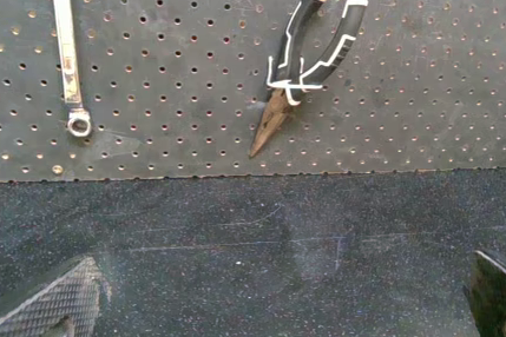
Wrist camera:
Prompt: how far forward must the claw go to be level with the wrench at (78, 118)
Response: 20.1 cm

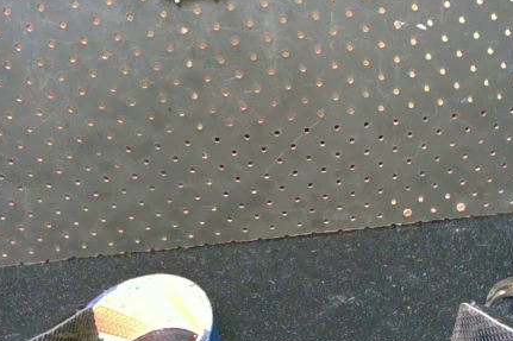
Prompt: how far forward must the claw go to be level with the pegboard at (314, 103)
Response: 24.8 cm

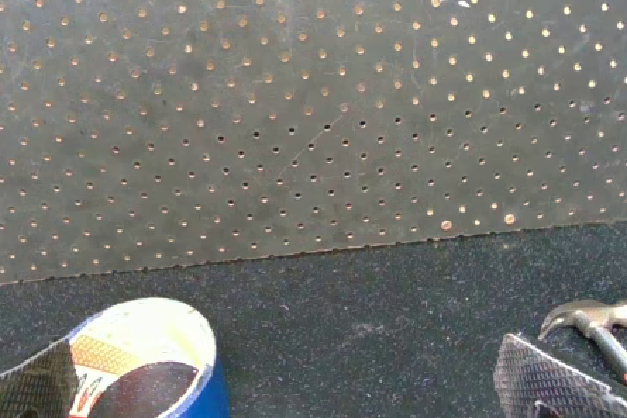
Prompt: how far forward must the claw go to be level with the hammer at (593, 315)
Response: 13.9 cm

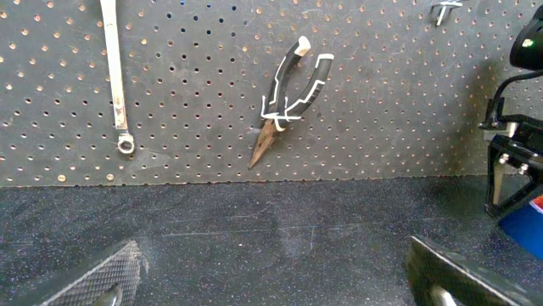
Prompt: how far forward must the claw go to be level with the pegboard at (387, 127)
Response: 29.4 cm

